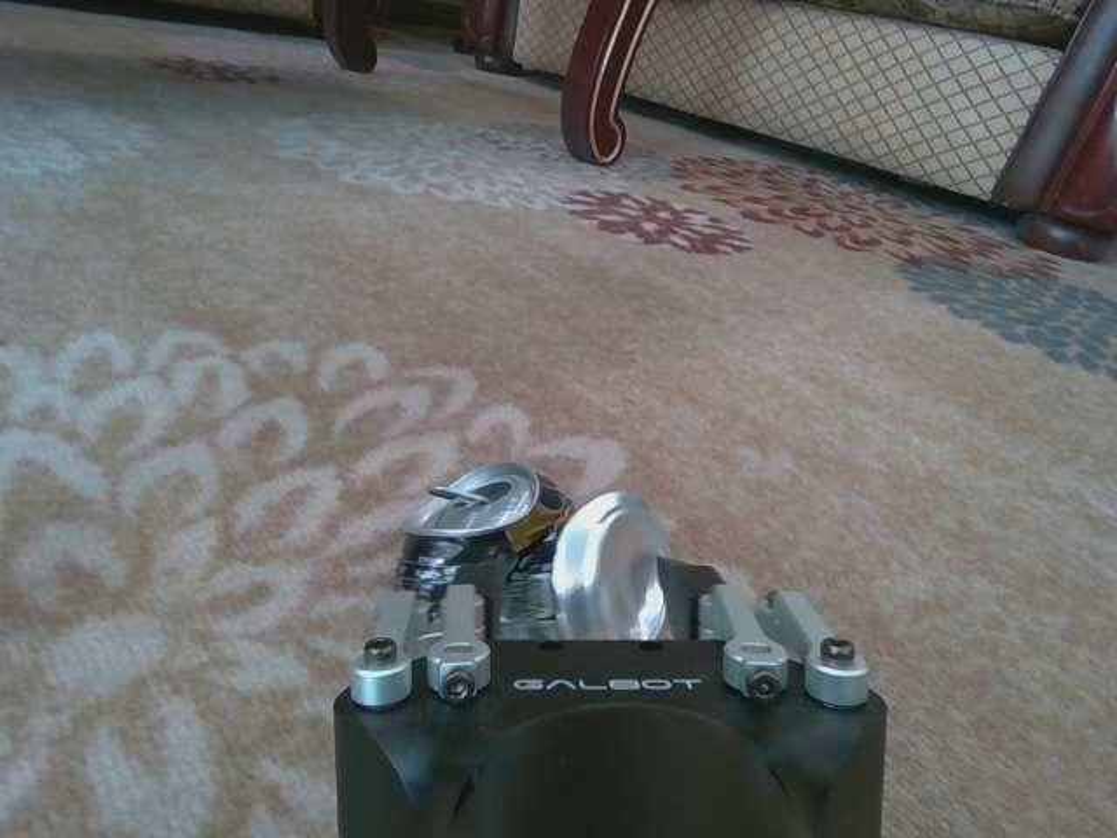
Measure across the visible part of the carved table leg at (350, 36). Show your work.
Actual size ≈ 8.7 cm
Edge pixels: (325, 36), (370, 36)
Apparent size = 370 − 325 = 45 px
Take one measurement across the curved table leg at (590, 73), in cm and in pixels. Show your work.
Actual size ≈ 8.0 cm
Edge pixels: (568, 68), (624, 81)
Apparent size = √((624 − 568)² + (81 − 68)²) = 57 px
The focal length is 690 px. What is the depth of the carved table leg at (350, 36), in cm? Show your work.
Distance from the camera = focal length × actual size / apparent size = 690 × 8.7 / 45 = 133.4 cm
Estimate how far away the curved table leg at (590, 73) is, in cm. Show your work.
Distance from the camera = focal length × actual size / apparent size = 690 × 8.0 / 57 = 96.8 cm
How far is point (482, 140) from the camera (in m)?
0.97
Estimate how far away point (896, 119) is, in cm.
113.6
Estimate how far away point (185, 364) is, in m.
0.35
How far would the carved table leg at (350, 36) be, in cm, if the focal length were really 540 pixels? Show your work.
Distance from the camera = focal length × actual size / apparent size = 540 × 8.7 / 45 = 104.4 cm
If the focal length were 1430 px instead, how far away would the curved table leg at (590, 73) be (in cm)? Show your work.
Distance from the camera = focal length × actual size / apparent size = 1430 × 8.0 / 57 = 200.7 cm
